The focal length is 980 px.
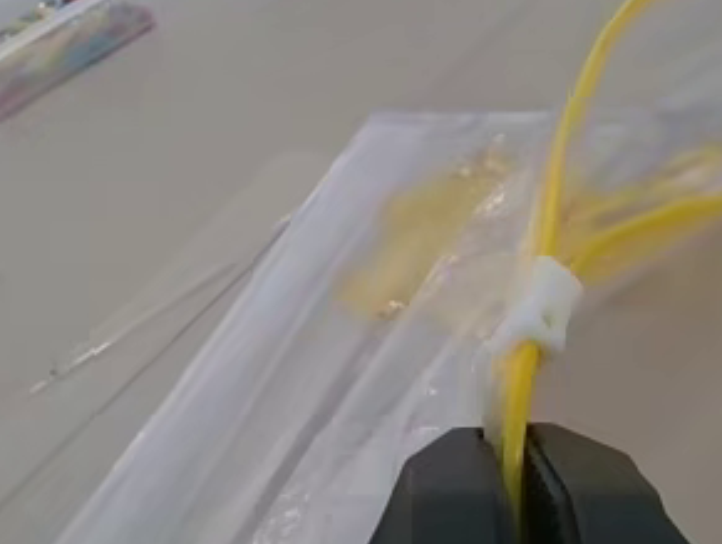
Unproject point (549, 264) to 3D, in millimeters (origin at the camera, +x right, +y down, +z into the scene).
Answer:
(21, -1, 111)

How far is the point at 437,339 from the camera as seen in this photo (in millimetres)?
210

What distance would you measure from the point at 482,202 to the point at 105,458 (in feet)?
0.35

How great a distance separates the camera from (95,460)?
21.7 cm

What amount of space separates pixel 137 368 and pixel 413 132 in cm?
10.1

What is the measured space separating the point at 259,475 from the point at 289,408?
1.8 cm

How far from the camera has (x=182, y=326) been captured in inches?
9.65

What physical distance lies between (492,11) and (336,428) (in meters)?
0.18

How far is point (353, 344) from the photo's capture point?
21.8cm

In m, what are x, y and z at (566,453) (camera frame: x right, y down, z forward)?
(0.018, 0.016, 0.085)

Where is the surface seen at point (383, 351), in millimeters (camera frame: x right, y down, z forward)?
(5, 18, 213)

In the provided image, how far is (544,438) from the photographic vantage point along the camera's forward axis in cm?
8.9

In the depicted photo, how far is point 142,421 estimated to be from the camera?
0.22 m

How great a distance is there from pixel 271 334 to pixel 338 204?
4.8 cm

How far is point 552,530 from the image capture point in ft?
0.25

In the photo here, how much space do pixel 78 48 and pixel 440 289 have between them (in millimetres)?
239

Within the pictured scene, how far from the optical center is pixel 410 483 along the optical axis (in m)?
0.08

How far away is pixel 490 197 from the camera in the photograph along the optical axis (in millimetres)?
244
